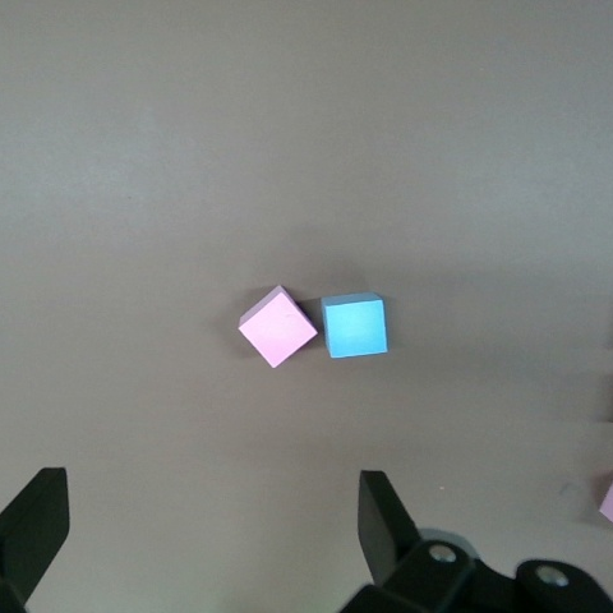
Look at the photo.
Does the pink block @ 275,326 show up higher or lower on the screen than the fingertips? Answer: higher
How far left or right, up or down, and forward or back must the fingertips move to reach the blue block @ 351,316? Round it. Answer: right by 13 cm, up by 2 cm and forward by 38 cm
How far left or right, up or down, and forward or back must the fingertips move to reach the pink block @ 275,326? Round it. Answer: right by 4 cm, up by 1 cm and forward by 38 cm
